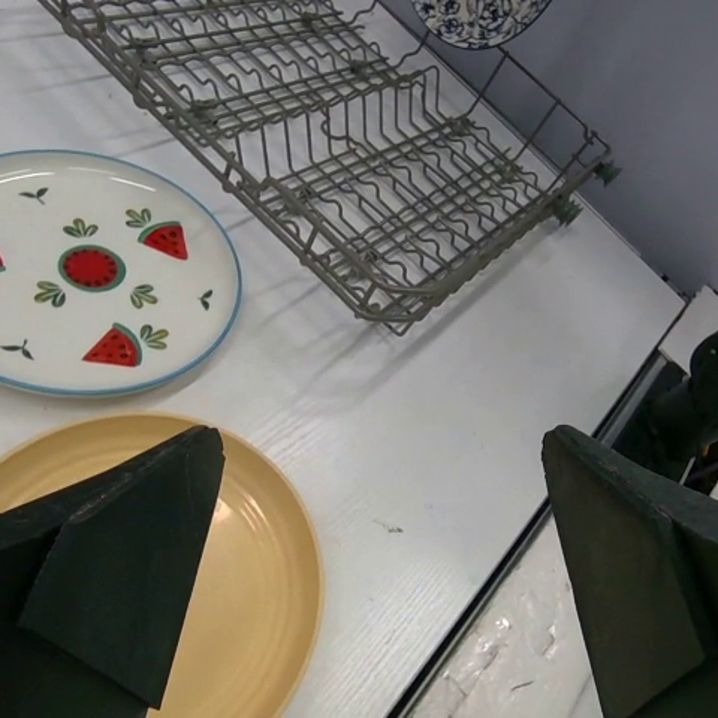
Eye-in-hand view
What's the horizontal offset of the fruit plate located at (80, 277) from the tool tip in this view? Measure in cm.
With respect to the gripper tips, the lateral displacement of the fruit plate located at (80, 277) is 21.6cm left.
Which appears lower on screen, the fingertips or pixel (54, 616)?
Pixel (54, 616) is lower in the photo.
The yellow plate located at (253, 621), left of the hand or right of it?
With respect to the fingers, the yellow plate located at (253, 621) is located on the left.
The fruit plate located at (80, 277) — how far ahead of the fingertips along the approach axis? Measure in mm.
In the pointing direction, the distance still to close between the jaws and the fruit plate located at (80, 277) is 217mm.
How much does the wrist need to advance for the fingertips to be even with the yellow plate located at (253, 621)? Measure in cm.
The axial distance from the jaws to the yellow plate located at (253, 621) is 1.6cm.
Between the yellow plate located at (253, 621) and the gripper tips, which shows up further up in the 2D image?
The gripper tips are further up in the 2D image.
